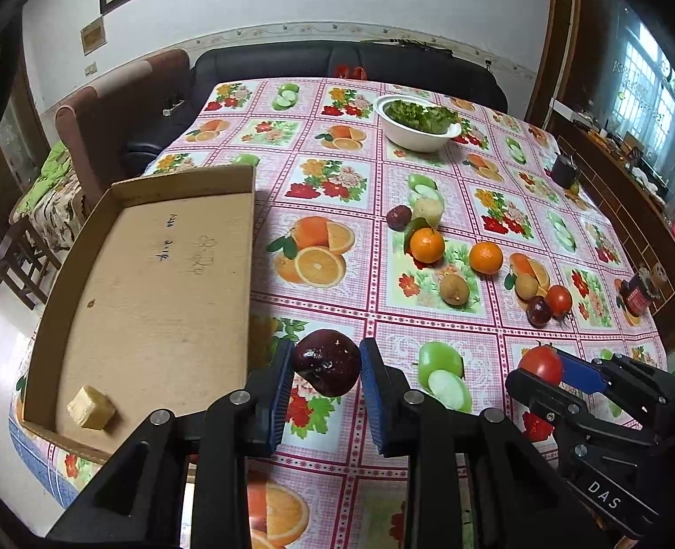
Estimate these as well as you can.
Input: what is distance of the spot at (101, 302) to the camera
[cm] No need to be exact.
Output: Maybe 19 cm.
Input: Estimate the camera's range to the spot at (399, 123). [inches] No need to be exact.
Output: Roughly 15 in.
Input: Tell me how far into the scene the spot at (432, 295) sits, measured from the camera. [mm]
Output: Estimated at 237 mm.
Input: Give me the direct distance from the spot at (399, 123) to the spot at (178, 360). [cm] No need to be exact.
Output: It's about 42 cm.
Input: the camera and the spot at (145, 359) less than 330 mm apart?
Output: yes
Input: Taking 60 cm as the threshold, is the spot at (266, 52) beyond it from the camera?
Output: yes
